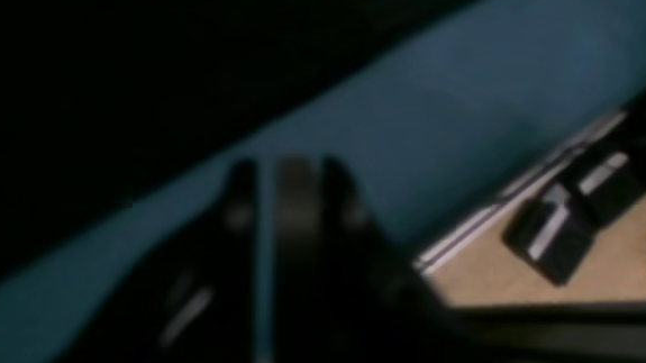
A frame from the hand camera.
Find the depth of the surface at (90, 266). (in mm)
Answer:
157 mm
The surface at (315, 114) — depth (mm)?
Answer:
178 mm
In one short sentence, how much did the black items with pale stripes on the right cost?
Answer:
I can't tell their price from the photo.
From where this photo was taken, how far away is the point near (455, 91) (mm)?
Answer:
188 mm
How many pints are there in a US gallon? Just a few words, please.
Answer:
Eight pints.
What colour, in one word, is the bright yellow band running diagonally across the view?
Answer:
Blue.
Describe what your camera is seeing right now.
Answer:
The view is dim and blurry, with a large black area at the upper left and a broad dull blue band running diagonally across the middle. A dark, out-of-focus shape rises from the bottom in front of the band. On the right there is a tan surface with a pale edge and some black items marked with light stripes.
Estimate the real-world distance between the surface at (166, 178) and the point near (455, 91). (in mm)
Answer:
88 mm
